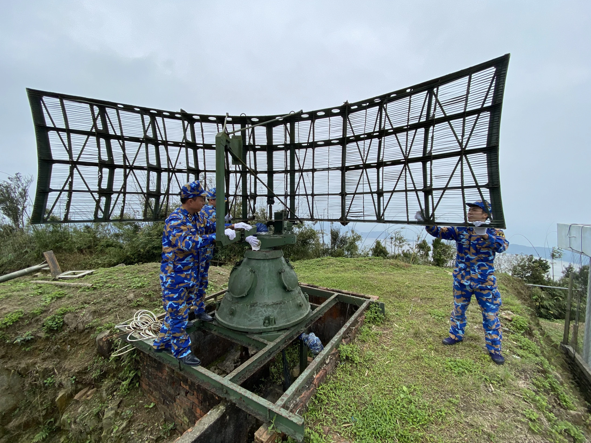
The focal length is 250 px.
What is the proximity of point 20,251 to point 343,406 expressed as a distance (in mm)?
12676

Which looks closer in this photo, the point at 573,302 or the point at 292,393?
the point at 292,393

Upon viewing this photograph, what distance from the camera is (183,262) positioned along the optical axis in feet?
10.9

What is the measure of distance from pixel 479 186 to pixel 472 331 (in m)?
2.43

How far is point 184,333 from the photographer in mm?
3277

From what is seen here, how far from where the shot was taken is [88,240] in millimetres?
10490

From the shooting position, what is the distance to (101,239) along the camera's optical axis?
424 inches

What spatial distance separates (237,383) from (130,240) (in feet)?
34.5

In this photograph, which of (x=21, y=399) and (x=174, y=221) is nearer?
(x=174, y=221)

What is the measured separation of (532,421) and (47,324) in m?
7.37

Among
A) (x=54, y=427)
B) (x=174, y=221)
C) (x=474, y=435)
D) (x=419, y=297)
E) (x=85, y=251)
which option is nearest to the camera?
(x=474, y=435)

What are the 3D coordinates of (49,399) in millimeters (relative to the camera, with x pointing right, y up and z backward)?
(-4165, -3022, -4182)

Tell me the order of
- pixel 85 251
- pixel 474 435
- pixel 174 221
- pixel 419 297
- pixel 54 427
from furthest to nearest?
pixel 85 251, pixel 419 297, pixel 54 427, pixel 174 221, pixel 474 435

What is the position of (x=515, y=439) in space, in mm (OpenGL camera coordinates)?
(1996, -1983, -2237)

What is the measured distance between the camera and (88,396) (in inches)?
156

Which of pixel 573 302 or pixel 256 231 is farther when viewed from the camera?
pixel 573 302

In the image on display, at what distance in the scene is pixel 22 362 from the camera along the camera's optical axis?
4304mm

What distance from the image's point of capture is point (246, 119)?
5.44 m

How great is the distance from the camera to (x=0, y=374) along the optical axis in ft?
13.7

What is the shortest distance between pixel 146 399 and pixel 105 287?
136 inches

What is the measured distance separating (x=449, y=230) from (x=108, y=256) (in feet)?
39.5

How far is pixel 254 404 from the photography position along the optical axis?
2483 mm

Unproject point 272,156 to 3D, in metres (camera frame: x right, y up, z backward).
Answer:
(-0.53, 1.49, -5.63)
